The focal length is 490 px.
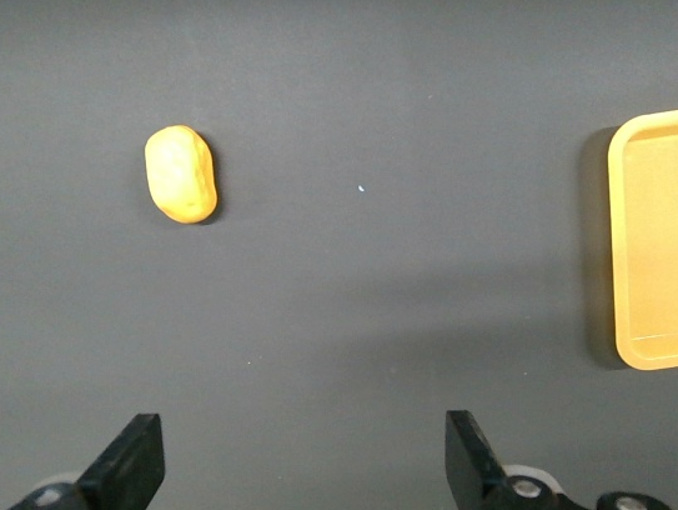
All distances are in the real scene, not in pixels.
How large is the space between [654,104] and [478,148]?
18.1 centimetres

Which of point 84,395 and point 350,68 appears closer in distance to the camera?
point 350,68

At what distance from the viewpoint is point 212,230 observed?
1.657 feet

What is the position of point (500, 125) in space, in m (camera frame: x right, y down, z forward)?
(0.162, -0.130, 0.489)

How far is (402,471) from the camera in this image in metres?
0.547

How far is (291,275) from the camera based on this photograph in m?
0.512

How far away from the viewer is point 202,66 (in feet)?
1.574

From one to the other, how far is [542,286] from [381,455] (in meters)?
0.258

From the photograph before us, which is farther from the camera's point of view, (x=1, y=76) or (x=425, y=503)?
(x=425, y=503)

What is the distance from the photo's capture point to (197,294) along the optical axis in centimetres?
51.5

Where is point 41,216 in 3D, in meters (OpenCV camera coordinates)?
(-0.311, -0.040, 0.501)

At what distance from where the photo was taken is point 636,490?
0.553 m

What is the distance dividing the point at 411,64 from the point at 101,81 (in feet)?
1.015

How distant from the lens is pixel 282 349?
0.525 meters

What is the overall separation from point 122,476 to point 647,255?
0.538m

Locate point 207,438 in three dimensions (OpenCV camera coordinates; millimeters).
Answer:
(-148, 206, 540)

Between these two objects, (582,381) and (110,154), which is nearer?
(110,154)

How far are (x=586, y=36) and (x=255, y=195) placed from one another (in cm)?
36.5

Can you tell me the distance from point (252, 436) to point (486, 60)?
0.469 meters

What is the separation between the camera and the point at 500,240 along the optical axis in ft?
1.665

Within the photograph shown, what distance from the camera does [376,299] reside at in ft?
1.694
